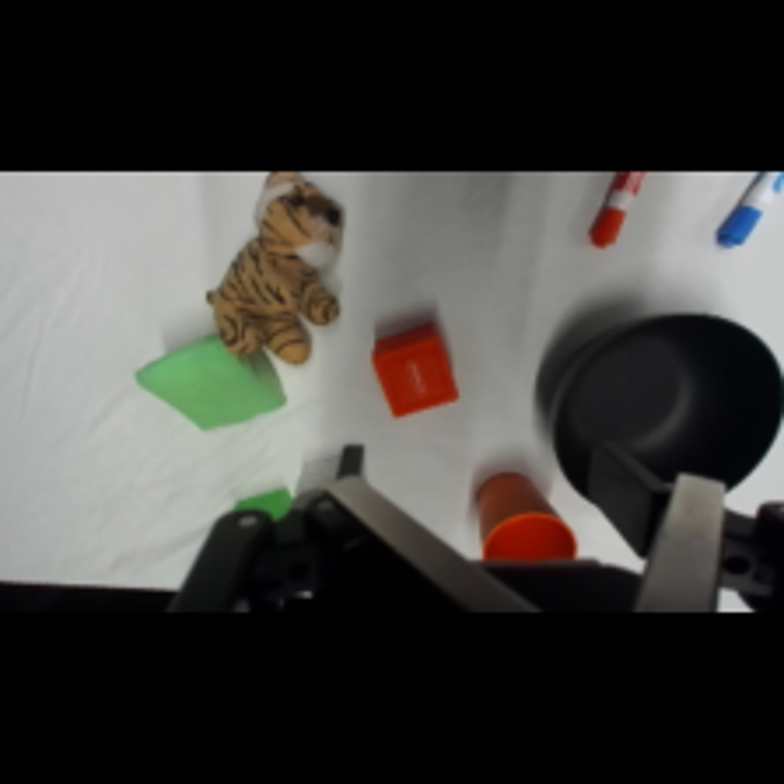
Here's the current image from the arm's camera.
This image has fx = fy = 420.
(1) If we want the green block at (x=211, y=383) and the cube at (x=414, y=372) less likely to touch, which way should the green block at (x=211, y=383) be nudged sideways in the picture, left or right?
Solution: Left.
(2) To widen the gap between the toy tiger and the cube at (x=414, y=372) by nudging only the cube at (x=414, y=372), which side of the cube at (x=414, y=372) do you touch, right or left, in the camera's view?
Solution: Left.
